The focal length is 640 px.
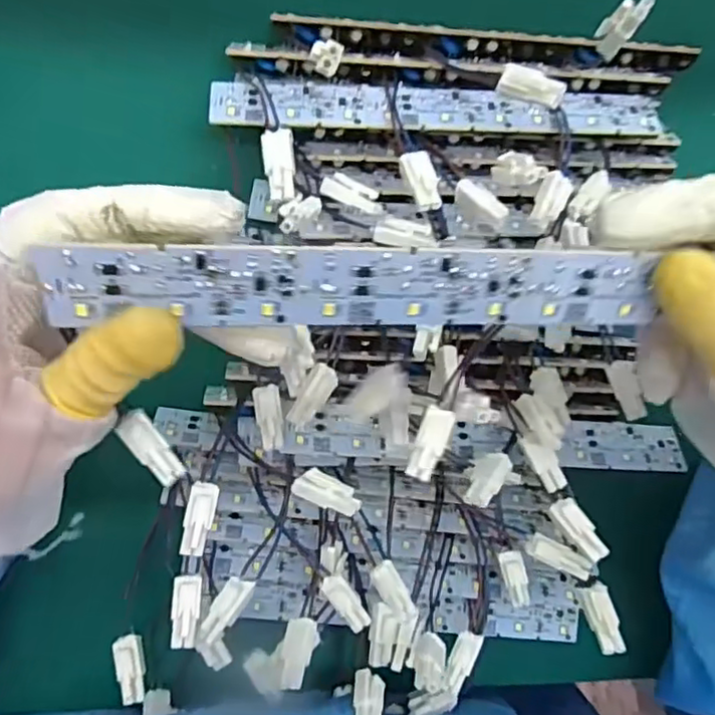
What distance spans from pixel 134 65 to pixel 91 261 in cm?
36.0

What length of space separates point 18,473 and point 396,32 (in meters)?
0.230

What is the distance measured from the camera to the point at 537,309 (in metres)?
0.186

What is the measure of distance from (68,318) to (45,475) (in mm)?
46

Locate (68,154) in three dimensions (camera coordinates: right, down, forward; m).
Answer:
(-0.195, -0.137, 0.434)

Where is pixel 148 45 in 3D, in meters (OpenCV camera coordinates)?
(-0.149, -0.222, 0.458)

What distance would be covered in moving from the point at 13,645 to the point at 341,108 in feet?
0.913

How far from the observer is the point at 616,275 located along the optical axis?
18.4 cm

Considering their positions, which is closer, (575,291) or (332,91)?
(575,291)

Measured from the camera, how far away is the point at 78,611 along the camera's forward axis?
31.4cm

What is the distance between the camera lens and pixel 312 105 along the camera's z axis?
0.267m

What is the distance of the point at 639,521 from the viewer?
1.124 ft

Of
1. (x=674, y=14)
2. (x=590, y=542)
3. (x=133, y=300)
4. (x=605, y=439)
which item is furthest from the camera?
(x=674, y=14)

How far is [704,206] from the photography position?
6.74 inches

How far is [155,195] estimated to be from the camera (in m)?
0.161

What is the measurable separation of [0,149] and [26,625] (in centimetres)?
27.9

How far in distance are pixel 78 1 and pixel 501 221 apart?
1.116 ft

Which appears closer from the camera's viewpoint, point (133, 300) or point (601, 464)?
point (133, 300)

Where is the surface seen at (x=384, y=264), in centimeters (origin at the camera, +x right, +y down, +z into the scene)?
(0.7, -2.5, 17.0)

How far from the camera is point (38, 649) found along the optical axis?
29.9 cm

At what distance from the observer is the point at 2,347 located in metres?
0.166

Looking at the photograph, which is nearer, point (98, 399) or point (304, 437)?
point (98, 399)

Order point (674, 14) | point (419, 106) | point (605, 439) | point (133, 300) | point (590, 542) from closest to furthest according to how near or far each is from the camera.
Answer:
point (133, 300), point (590, 542), point (419, 106), point (605, 439), point (674, 14)
